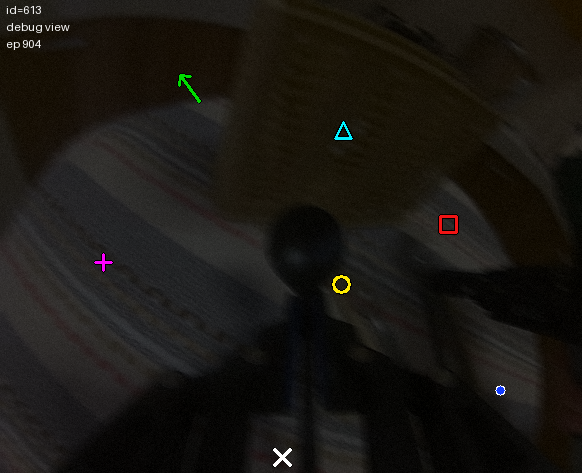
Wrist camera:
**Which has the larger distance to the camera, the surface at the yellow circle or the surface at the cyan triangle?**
The surface at the yellow circle

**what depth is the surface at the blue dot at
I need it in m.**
0.180 m

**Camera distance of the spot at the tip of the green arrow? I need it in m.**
0.339 m

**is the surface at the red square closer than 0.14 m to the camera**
No

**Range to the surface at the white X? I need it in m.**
0.117 m

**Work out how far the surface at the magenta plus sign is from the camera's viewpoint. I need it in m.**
0.144 m

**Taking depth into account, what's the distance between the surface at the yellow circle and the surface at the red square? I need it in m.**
0.180 m

